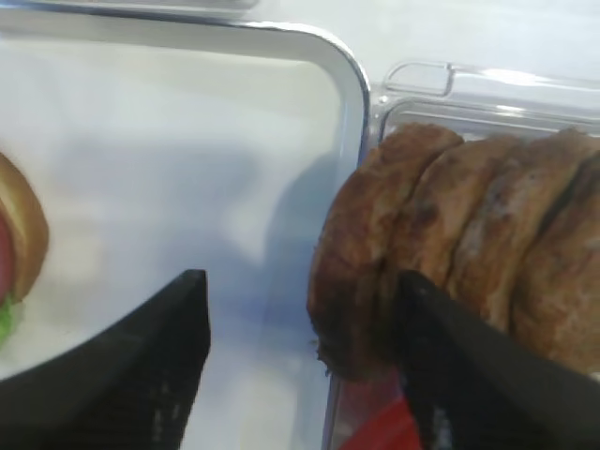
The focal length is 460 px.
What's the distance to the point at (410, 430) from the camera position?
about 0.169 m
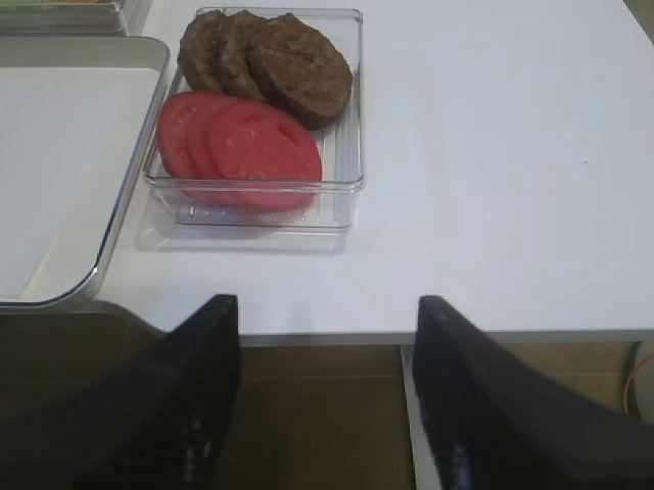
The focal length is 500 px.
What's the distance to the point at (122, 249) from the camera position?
about 0.318 m
